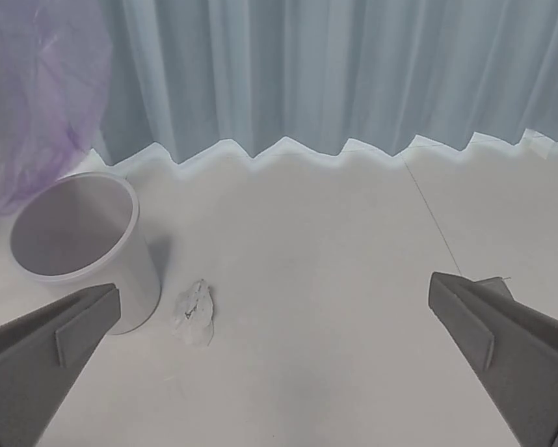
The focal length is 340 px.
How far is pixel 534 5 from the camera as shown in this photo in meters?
0.550

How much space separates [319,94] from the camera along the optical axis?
2.587 feet

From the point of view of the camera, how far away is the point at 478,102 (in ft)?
2.534

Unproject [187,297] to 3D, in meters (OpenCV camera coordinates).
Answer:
(-0.167, 0.142, 0.631)

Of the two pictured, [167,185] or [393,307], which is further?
[167,185]

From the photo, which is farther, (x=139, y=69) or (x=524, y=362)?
(x=139, y=69)

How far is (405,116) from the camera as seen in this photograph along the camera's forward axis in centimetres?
81.6

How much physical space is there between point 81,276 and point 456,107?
91.2 cm

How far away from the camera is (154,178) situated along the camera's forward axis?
886 millimetres

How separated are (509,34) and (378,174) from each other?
493 mm

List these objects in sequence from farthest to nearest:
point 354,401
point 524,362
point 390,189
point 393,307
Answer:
point 390,189 → point 393,307 → point 354,401 → point 524,362

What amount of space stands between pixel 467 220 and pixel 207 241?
61.9 cm

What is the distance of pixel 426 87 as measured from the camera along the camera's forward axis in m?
0.769

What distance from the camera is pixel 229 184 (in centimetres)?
87.6

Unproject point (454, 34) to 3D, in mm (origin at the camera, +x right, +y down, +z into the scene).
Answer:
(414, -411, 635)

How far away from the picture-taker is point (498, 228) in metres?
0.750

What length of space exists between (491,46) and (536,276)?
541 millimetres

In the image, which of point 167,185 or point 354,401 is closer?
point 354,401

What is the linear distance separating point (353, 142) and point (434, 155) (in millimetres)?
245

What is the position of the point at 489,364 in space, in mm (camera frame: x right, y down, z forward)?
(55, 41, 83)

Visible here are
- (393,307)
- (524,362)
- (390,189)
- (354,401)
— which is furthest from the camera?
(390,189)

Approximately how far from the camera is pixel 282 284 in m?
0.696

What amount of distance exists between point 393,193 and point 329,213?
181mm
